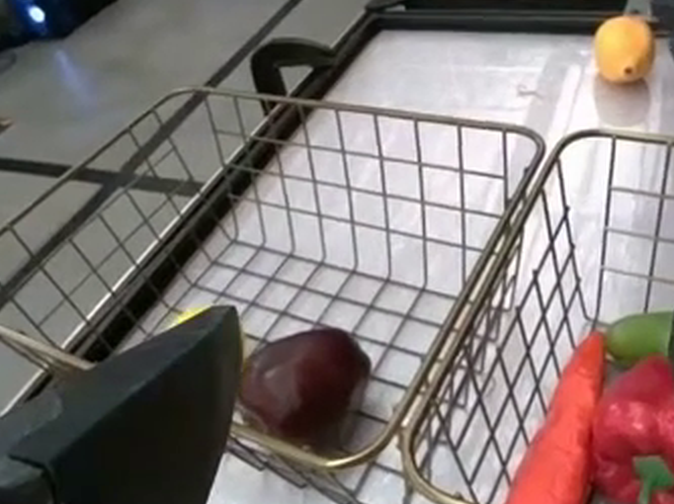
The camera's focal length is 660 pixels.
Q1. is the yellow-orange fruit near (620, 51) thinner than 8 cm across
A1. Yes

